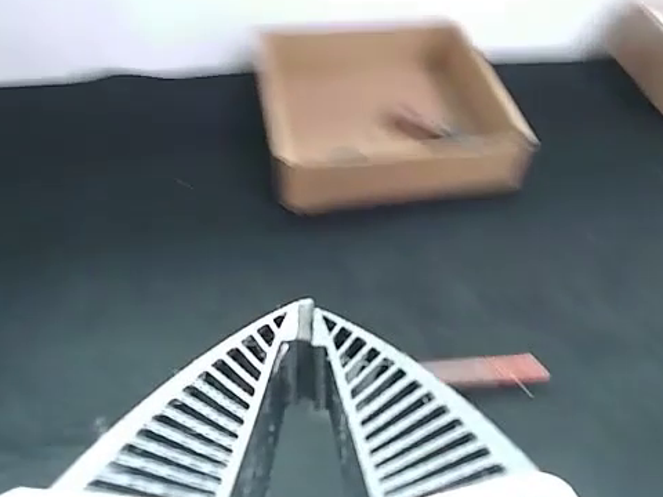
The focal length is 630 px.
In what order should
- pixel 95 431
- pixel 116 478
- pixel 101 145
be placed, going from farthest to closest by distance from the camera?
pixel 101 145
pixel 95 431
pixel 116 478

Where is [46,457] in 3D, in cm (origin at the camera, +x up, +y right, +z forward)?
(-8.9, -12.1, 28.1)

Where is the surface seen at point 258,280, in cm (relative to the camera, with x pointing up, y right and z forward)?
(-1.8, -4.0, 35.0)

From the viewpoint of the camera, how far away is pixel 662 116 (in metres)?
0.481

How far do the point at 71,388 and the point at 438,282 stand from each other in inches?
7.65

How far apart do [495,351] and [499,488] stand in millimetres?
260

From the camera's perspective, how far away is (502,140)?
0.418m

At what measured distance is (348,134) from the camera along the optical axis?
439mm

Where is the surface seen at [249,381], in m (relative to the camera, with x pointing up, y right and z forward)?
(-0.021, -0.013, 0.103)

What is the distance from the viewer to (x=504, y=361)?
1.064ft

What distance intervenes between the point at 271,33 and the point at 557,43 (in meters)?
0.250

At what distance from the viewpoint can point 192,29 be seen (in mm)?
458

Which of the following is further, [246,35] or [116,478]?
[246,35]

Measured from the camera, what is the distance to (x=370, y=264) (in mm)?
362

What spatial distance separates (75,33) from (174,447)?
0.427m

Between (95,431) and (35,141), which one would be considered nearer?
(95,431)

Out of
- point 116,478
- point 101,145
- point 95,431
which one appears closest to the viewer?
point 116,478

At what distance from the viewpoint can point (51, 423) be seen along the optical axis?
0.954 feet

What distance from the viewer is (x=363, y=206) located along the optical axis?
0.392 m

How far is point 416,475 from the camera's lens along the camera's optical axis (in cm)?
8.5

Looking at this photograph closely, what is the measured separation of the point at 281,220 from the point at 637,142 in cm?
27.6

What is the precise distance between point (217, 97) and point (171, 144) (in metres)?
0.063

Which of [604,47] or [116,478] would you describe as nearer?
[116,478]
